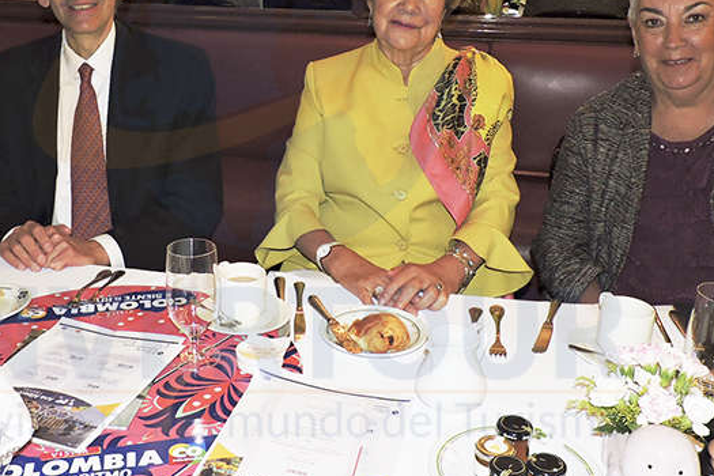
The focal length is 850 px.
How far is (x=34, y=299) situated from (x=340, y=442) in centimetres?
69

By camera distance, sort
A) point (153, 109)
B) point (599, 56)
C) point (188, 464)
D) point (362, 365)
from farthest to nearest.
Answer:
point (599, 56) → point (153, 109) → point (362, 365) → point (188, 464)

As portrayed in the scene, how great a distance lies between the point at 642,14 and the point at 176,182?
1.24 metres

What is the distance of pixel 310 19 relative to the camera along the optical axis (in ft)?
11.5

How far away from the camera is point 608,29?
3.45m

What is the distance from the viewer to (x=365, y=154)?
2145 mm

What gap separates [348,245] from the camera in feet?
7.20

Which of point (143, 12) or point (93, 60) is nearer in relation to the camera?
point (93, 60)

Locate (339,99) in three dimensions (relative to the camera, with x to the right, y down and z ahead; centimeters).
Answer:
(-5, -36, 217)

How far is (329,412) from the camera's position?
1226 millimetres

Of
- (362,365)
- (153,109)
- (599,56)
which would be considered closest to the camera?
(362,365)

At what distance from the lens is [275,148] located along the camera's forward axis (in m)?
3.53

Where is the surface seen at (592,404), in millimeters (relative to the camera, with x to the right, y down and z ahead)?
(288, 204, 1099)

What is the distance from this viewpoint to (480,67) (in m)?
2.20

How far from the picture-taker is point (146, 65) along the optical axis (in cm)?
225

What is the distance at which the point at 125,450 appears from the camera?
1112 millimetres

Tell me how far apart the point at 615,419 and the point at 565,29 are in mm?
2629

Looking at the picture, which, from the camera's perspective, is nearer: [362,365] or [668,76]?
[362,365]

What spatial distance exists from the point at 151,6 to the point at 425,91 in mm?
1972

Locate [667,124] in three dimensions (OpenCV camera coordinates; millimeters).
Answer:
(723, -270, 2054)

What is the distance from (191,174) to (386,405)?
124cm

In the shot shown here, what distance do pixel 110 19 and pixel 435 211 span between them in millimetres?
1013

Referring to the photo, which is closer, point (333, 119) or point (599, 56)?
point (333, 119)
